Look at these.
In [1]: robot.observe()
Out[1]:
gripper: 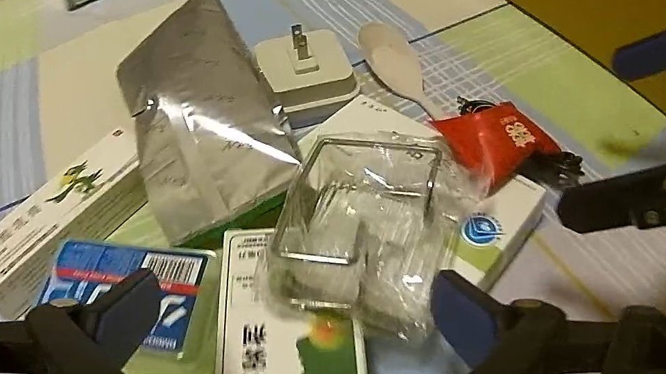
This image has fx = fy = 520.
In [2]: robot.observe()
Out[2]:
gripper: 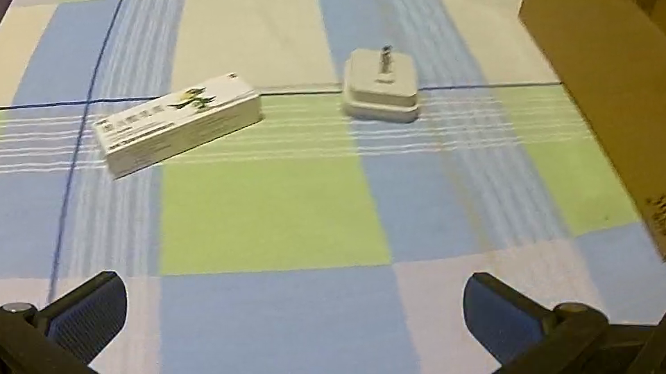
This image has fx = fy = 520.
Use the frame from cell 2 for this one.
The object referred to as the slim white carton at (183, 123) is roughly 13 centimetres long.
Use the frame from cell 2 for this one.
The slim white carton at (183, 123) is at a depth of 37 centimetres.
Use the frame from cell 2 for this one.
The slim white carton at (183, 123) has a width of 5 centimetres.
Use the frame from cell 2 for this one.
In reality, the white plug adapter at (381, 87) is 6 centimetres wide.
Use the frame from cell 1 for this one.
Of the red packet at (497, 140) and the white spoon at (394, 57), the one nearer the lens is the red packet.
